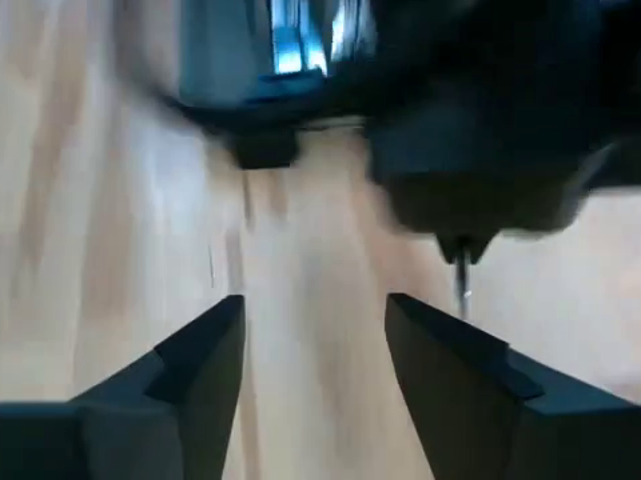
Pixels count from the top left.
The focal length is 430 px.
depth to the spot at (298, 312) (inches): 10.1
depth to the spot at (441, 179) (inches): 4.4
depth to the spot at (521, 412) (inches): 2.4
